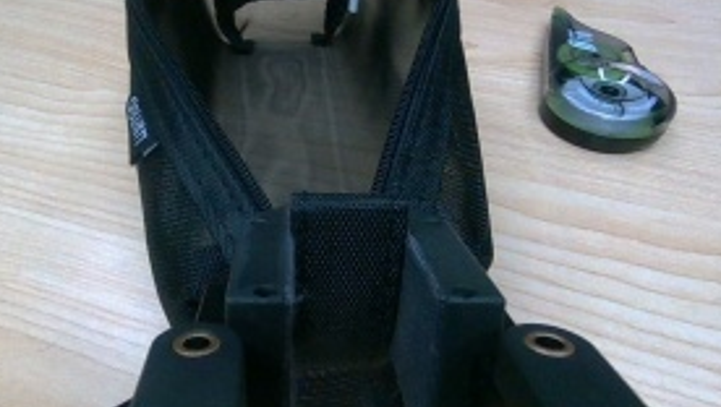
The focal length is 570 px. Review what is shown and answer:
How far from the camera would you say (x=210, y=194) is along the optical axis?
11.0 centimetres

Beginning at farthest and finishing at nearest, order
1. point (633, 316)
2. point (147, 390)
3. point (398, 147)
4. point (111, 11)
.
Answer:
point (111, 11) > point (633, 316) > point (398, 147) > point (147, 390)

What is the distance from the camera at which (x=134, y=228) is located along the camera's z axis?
0.191 metres

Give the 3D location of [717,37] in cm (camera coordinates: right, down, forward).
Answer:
(17.7, -8.3, 31.5)

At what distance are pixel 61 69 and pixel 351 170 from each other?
6.05 inches

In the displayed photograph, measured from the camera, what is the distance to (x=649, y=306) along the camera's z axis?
0.617 ft

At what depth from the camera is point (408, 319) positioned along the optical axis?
9.0cm

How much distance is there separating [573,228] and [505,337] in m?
0.144

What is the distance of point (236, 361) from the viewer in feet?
0.221

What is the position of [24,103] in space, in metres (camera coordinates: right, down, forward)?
(-0.149, -0.045, 0.236)

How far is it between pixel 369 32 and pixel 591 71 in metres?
0.094

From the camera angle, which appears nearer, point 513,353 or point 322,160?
point 513,353

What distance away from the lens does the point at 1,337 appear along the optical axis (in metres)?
0.155

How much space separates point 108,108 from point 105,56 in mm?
44

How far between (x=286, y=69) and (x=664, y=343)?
18.0cm

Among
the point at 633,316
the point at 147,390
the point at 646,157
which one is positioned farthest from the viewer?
the point at 646,157

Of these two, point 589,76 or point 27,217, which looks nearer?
point 27,217

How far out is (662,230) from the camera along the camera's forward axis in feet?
0.697

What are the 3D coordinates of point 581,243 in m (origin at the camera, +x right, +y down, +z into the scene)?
(0.074, 0.014, 0.204)

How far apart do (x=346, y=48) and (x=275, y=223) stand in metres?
0.184

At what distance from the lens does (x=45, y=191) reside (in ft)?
0.655

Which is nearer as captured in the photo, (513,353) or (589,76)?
(513,353)

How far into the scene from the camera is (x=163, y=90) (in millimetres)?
136
